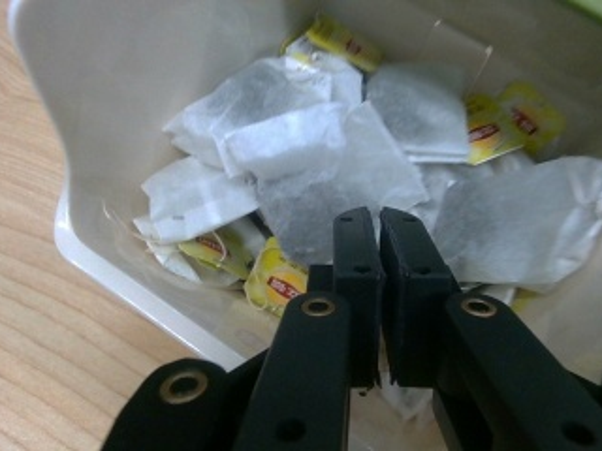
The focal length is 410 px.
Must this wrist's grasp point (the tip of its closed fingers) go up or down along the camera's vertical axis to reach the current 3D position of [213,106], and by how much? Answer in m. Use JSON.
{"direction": "up", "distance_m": 0.047}

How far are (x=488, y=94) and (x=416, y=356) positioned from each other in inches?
5.17

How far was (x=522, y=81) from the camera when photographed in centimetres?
15.9

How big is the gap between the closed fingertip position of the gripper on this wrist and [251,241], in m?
0.05

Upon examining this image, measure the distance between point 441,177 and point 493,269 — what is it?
40 millimetres

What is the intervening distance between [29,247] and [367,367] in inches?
6.10

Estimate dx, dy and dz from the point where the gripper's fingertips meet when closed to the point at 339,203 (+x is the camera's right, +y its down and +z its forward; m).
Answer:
(-0.005, -0.013, 0.017)

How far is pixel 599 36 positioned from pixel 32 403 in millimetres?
232

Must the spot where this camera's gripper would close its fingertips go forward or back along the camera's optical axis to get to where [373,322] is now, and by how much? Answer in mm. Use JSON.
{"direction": "back", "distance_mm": 32}

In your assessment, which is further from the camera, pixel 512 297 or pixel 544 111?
pixel 544 111

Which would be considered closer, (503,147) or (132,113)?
(132,113)

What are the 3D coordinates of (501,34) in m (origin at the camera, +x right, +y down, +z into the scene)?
(0.078, -0.074, 0.152)

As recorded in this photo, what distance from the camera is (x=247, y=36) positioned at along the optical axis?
15.1cm

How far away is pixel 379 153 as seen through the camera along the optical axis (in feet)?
0.44

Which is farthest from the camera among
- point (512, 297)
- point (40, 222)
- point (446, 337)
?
point (40, 222)

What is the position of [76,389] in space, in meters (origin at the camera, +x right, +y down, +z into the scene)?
(-0.078, 0.057, 0.147)

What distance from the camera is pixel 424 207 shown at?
5.36 inches

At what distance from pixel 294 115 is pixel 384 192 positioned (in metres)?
0.04

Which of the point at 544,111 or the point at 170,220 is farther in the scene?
the point at 544,111

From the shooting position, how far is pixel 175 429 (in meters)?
0.05

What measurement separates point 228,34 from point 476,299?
12.0 cm

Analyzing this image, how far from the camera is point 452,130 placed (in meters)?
0.14

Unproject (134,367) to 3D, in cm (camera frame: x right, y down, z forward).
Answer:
(-6.0, 5.2, 15.4)

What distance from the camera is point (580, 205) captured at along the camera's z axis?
9.6cm

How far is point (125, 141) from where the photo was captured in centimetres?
12.8

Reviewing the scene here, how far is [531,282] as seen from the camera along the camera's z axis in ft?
0.36

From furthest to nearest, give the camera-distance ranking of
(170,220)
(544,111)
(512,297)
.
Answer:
(544,111)
(170,220)
(512,297)
